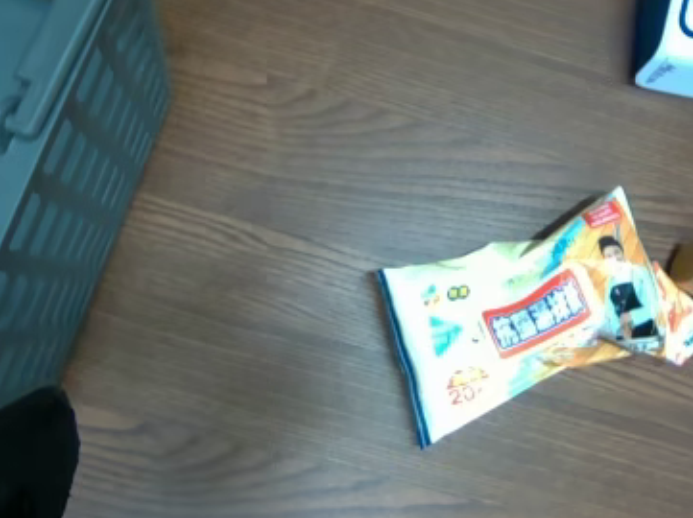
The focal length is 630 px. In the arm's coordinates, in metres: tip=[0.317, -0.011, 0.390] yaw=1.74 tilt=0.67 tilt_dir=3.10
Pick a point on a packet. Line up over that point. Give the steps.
Packet: pixel (511, 313)
Spot straight below the gripper: (302, 346)
Offset right in the picture ≈ 0.155 m
Offset up in the picture ≈ 0.026 m
Picture right, in the arm's axes = (cos(yaw), sin(yaw)) = (cos(1.74), sin(1.74)) = (-0.168, 0.986)
Picture up, in the arm's axes = (-sin(yaw), cos(yaw)) = (-0.986, -0.168)
Move = offset right × picture right + offset up × picture up = 0.155 × (-0.168, 0.986) + 0.026 × (-0.986, -0.168) = (-0.052, 0.148) m
New position = tip + move = (0.317, -0.011) + (-0.052, 0.148) = (0.265, 0.137) m
Distance to move = √((-0.052)² + 0.148²) = 0.157 m
Lined up to begin with (within 0.02 m)? 0.157 ≥ 0.02, so no
